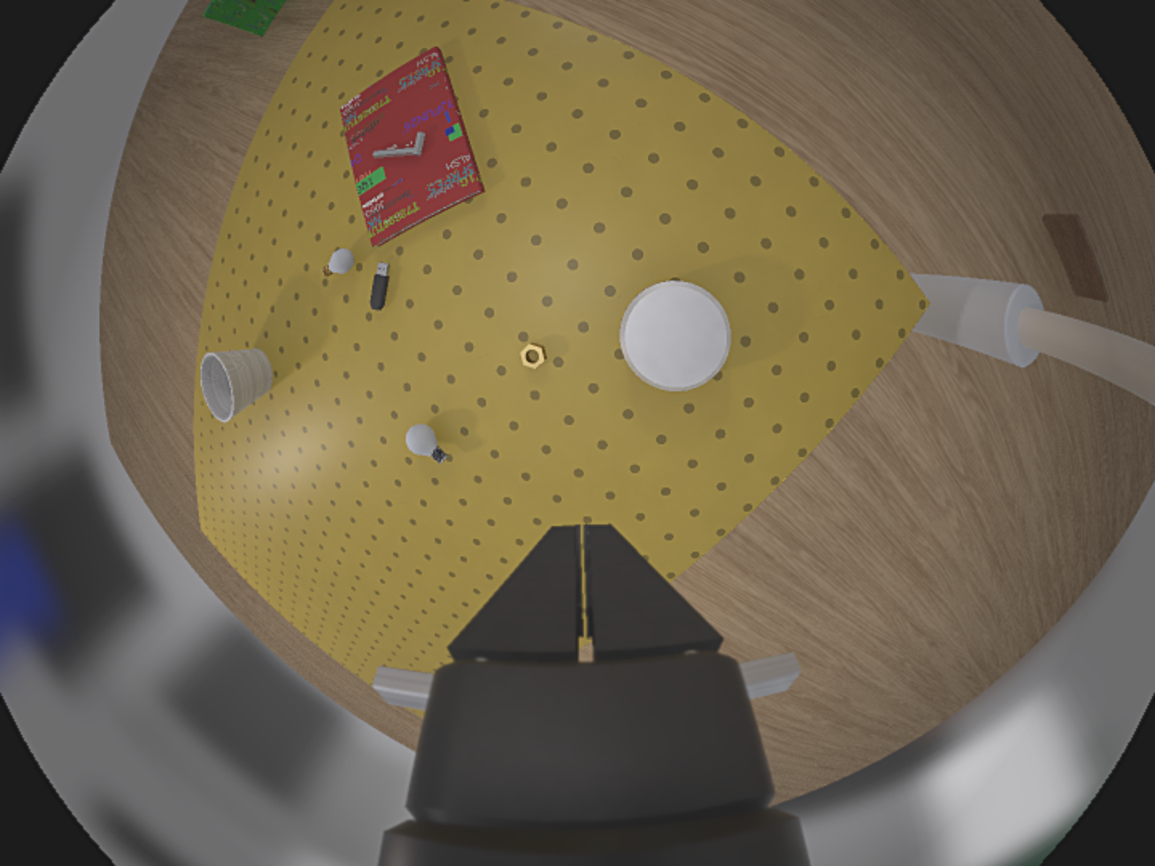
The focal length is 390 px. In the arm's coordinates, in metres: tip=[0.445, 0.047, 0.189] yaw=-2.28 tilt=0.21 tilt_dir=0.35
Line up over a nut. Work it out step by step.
Nut: pixel (526, 355)
Going straight down, the gripper lands at: (628, 365)
Offset right in the picture ≈ -0.088 m
Offset up in the picture ≈ 0.010 m
Picture right, in the arm's axes = (cos(yaw), sin(yaw)) = (cos(-2.28), sin(-2.28)) = (-0.651, -0.759)
Picture up, in the arm's axes = (-sin(yaw), cos(yaw)) = (0.759, -0.651)
Move = offset right × picture right + offset up × picture up = -0.088 × (-0.651, -0.759) + 0.010 × (0.759, -0.651) = (0.065, 0.060) m
New position = tip + move = (0.445, 0.047) + (0.065, 0.060) = (0.510, 0.107) m
Length of the move = √(0.065² + 0.060²) = 0.088 m
Lined up before the move (within 0.02 m)? 0.088 ≥ 0.02, so no
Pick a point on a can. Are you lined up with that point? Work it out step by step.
Can: pixel (676, 335)
Going straight down, the gripper lands at: (628, 365)
Offset right in the picture ≈ 0.037 m
Offset up in the picture ≈ 0.031 m
Picture right, in the arm's axes = (cos(yaw), sin(yaw)) = (cos(-2.28), sin(-2.28)) = (-0.651, -0.759)
Picture up, in the arm's axes = (-sin(yaw), cos(yaw)) = (0.759, -0.651)
Move = offset right × picture right + offset up × picture up = 0.037 × (-0.651, -0.759) + 0.031 × (0.759, -0.651) = (-0.001, -0.048) m
New position = tip + move = (0.445, 0.047) + (-0.001, -0.048) = (0.444, -0.001) m
Length of the move = √((-0.001)² + (-0.048)²) = 0.048 m
Lined up (within 0.02 m)? 0.048 ≥ 0.02, so no
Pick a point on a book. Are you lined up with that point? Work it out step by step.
Book: pixel (397, 125)
Going straight down, the gripper lands at: (628, 365)
Offset right in the picture ≈ -0.206 m
Offset up in the picture ≈ 0.248 m
Picture right, in the arm's axes = (cos(yaw), sin(yaw)) = (cos(-2.28), sin(-2.28)) = (-0.651, -0.759)
Picture up, in the arm's axes = (-sin(yaw), cos(yaw)) = (0.759, -0.651)
Move = offset right × picture right + offset up × picture up = -0.206 × (-0.651, -0.759) + 0.248 × (0.759, -0.651) = (0.322, -0.005) m
New position = tip + move = (0.445, 0.047) + (0.322, -0.005) = (0.767, 0.042) m
Length of the move = √(0.322² + (-0.005)²) = 0.322 m
Lined up (within 0.02 m)? 0.322 ≥ 0.02, so no
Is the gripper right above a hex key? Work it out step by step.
Hex key: pixel (403, 149)
Going straight down, the gripper lands at: (628, 365)
Offset right in the picture ≈ -0.194 m
Offset up in the picture ≈ 0.215 m
Picture right, in the arm's axes = (cos(yaw), sin(yaw)) = (cos(-2.28), sin(-2.28)) = (-0.651, -0.759)
Picture up, in the arm's axes = (-sin(yaw), cos(yaw)) = (0.759, -0.651)
Move = offset right × picture right + offset up × picture up = -0.194 × (-0.651, -0.759) + 0.215 × (0.759, -0.651) = (0.289, 0.007) m
New position = tip + move = (0.445, 0.047) + (0.289, 0.007) = (0.734, 0.054) m
Length of the move = √(0.289² + 0.007²) = 0.289 m
Lined up (within 0.02 m)? 0.289 ≥ 0.02, so no
